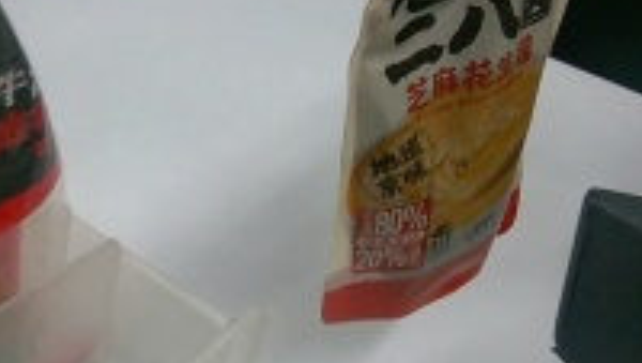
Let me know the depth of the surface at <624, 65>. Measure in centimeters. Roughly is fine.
77 cm.
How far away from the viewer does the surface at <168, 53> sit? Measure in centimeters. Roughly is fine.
48 cm.
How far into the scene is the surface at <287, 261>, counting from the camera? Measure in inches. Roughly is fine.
13 in.
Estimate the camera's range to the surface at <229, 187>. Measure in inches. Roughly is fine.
14 in.
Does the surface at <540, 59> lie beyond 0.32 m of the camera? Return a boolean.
False
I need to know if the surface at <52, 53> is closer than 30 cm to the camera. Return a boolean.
False
